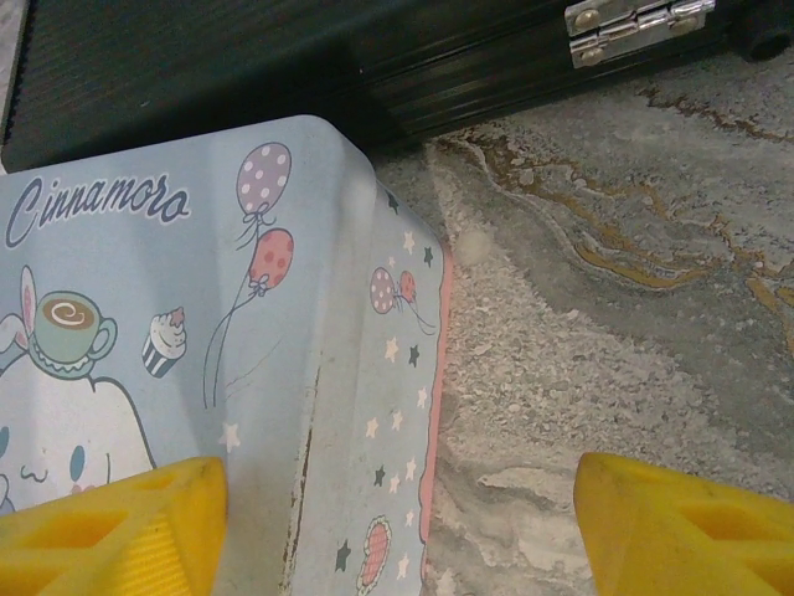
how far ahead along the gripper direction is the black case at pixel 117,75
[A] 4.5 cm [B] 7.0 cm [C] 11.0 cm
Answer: C
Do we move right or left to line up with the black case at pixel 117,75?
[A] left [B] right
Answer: A
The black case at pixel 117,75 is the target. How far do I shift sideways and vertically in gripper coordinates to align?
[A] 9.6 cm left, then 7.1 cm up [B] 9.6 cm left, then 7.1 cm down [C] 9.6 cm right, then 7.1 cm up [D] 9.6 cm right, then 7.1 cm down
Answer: A
